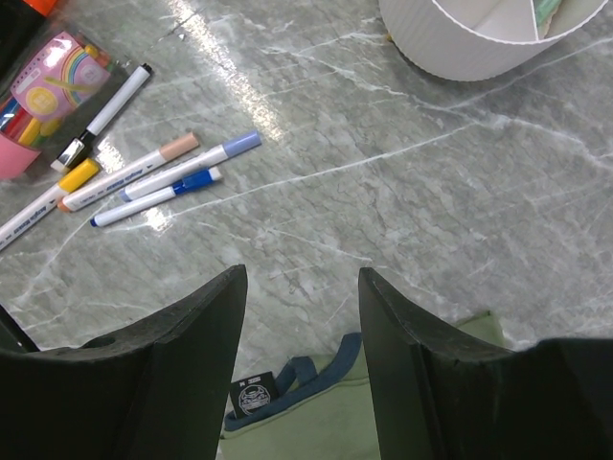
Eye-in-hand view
fingertip-to-bowl @ [460, 47] distance: 20cm.
